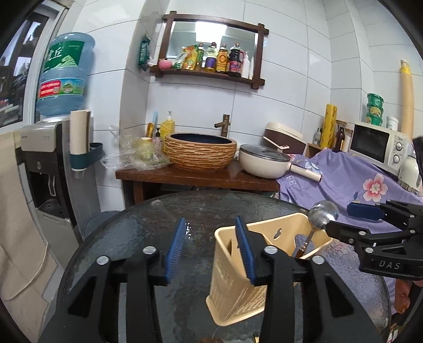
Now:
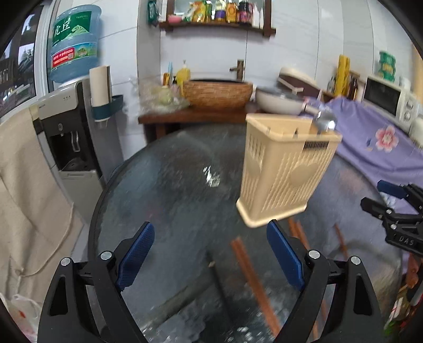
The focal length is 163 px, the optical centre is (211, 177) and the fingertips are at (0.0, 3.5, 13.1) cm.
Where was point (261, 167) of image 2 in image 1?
[229, 292]
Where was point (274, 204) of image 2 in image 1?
[246, 306]
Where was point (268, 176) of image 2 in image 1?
[236, 299]
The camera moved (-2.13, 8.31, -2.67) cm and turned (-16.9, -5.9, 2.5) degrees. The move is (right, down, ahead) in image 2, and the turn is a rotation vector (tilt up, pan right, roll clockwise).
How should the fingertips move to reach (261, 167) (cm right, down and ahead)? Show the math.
Match in image 1: (229, 292)
Lens distortion: too large to triangulate
Depth by eye ≈ 18.6 cm
Right of the camera ≈ 6.0 cm
Down from the camera ≈ -1.1 cm
Offset = (right, down, depth) - fingertips = (6.0, -1.1, 18.6) - (0.0, 3.5, 13.1) = (6.0, -4.6, 5.5) cm
Between the fingers? no
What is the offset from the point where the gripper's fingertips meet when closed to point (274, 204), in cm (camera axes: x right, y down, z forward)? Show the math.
Match in image 1: (246, 306)
Lens distortion: too large to triangulate
Depth by eye ≈ 23.0 cm
Right of the camera ≈ 9.6 cm
Down from the camera ≈ 4.1 cm
Offset = (right, down, depth) - fingertips = (9.6, 4.1, 23.0) - (0.0, 3.5, 13.1) = (9.6, 0.6, 9.9) cm
Between the fingers? no
